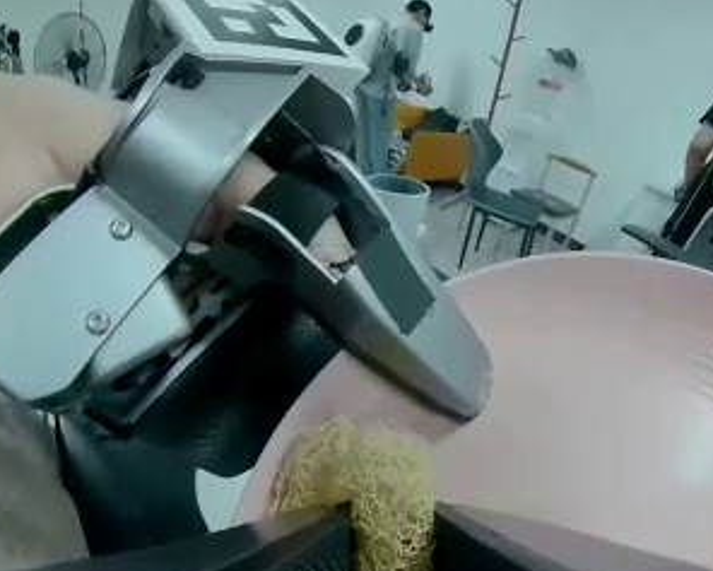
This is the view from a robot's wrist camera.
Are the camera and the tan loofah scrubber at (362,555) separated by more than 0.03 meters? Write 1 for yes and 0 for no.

1

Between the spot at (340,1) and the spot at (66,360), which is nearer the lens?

the spot at (66,360)

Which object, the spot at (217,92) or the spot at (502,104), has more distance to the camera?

the spot at (502,104)

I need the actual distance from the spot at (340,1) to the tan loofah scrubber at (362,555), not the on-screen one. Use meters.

4.926 meters

